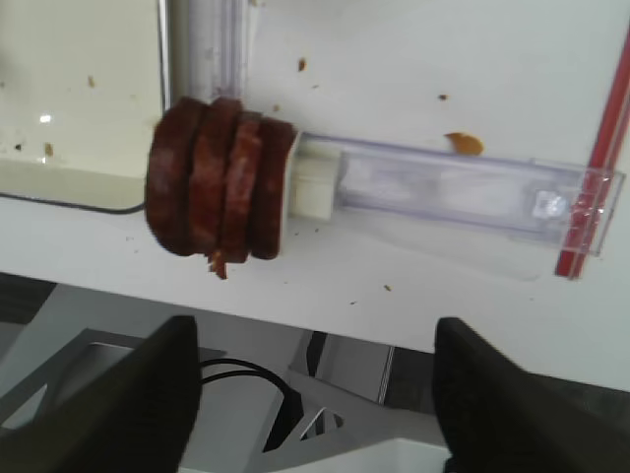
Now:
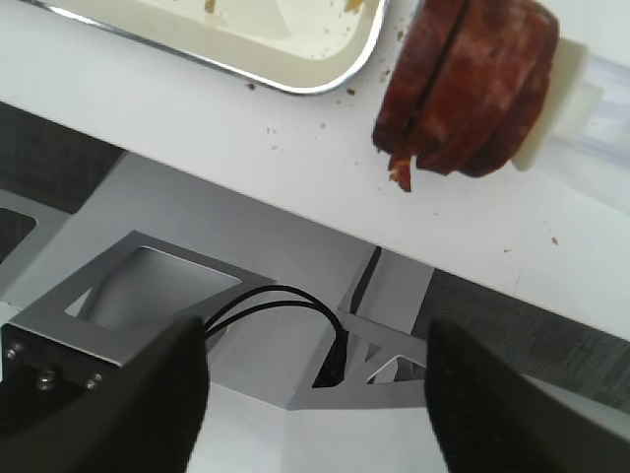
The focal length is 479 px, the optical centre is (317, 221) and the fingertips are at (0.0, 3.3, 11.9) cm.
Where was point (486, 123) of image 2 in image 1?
[236, 225]
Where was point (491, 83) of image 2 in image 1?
[228, 196]
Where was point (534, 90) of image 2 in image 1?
[271, 191]
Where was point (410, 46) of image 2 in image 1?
[149, 183]
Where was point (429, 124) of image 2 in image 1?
[195, 232]
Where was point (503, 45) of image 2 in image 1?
[231, 166]
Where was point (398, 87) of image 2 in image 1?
[151, 213]
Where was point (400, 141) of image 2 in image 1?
[191, 246]
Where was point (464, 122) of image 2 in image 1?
[222, 226]
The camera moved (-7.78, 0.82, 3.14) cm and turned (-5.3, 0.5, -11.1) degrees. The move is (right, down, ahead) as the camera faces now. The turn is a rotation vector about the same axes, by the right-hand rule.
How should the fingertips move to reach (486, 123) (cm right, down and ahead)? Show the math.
Same point in image 1: (236, 225)
Lens distortion: small
Without the rotation = (236, 225) rotated by (5.3, -0.5, 11.1) degrees = (236, 165)
Disparity in x = 236 − 486 = -250 px
Pixels from centre = 236 − 317 = -81 px
Depth = (focal length × move right − pixels from centre × move ahead) / disparity = (479 × (-7.78) − (-81) × 3.14) / (-250) = (-3726.62 − (-254.34)) / (-250) = -3472.28 / (-250) = 13.9 cm
Right of the camera = (x − centre x) × depth / focal length = (486 − 317) × 13.9 / 479 = 4.9 cm
Down from the camera = (y − centre y) × depth / focal length = (123 − 221) × 13.9 / 479 = -2.8 cm
Offset = (right, down, depth) − fingertips = (4.9, -2.8, 13.9) − (0.0, 3.3, 11.9) = (4.9, -6.1, 2.0) cm
Would closing now pinch that exact spot? no
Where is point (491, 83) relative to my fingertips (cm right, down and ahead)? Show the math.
Same point in image 1: (228, 196)
Lens distortion: small
Without the rotation = (228, 196) rotated by (5.3, -0.5, 11.1) degrees = (234, 134)
Disparity in x = 234 − 491 = -257 px
Pixels from centre = 234 − 317 = -83 px
Depth = (focal length × move right − pixels from centre × move ahead) / disparity = (479 × (-7.78) − (-83) × 3.14) / (-257) = (-3726.62 − (-260.62)) / (-257) = -3466 / (-257) = 13.5 cm
Right of the camera = (x − centre x) × depth / focal length = (491 − 317) × 13.5 / 479 = 4.9 cm
Down from the camera = (y − centre y) × depth / focal length = (83 − 221) × 13.5 / 479 = -3.9 cm
Offset = (right, down, depth) − fingertips = (4.9, -3.9, 13.5) − (0.0, 3.3, 11.9) = (4.9, -7.2, 1.6) cm
Would closing now pinch that exact spot? no
